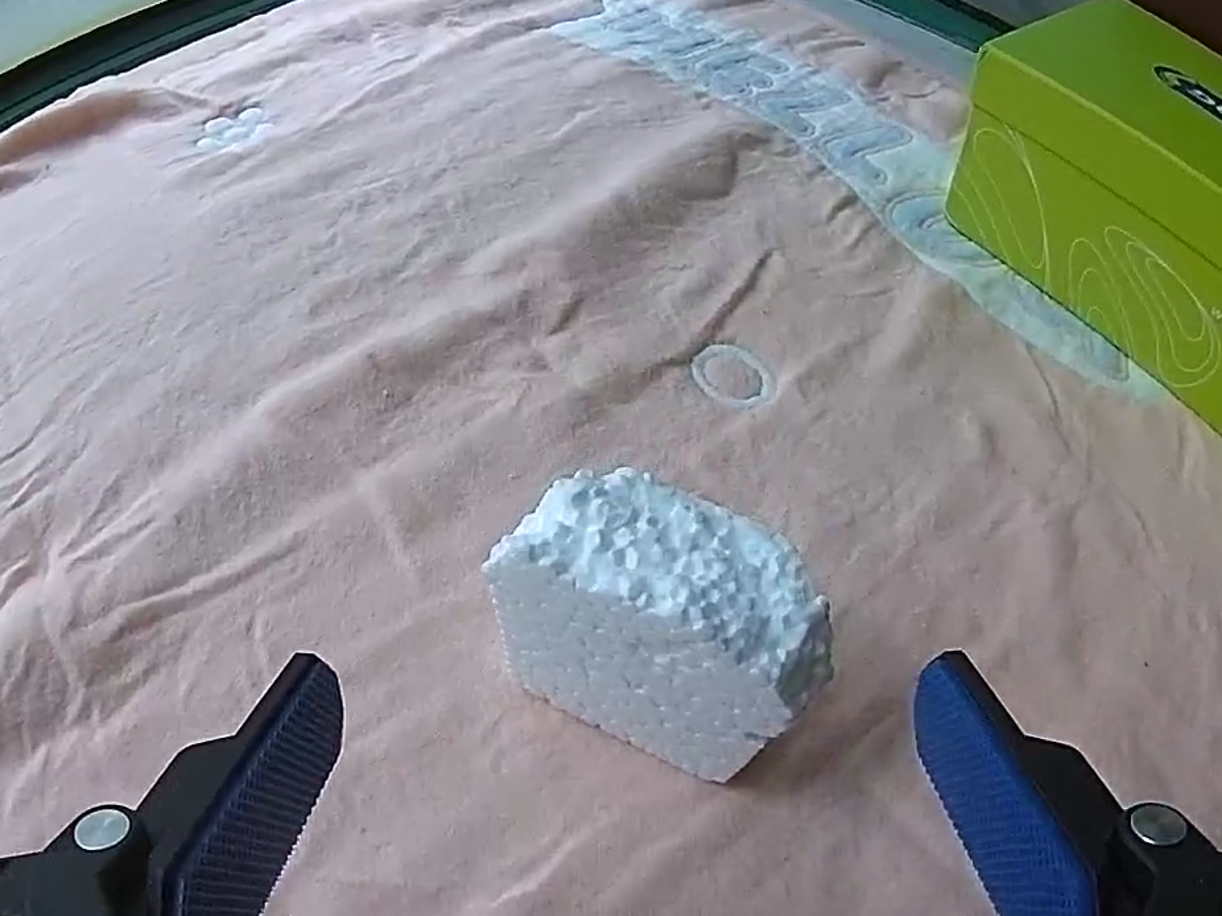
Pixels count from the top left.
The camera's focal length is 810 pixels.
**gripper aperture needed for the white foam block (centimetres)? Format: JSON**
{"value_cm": 6}

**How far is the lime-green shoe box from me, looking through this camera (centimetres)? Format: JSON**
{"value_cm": 23}

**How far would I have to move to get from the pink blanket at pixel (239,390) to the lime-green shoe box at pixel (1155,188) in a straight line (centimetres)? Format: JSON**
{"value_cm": 32}

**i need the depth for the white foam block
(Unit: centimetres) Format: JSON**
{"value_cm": 13}

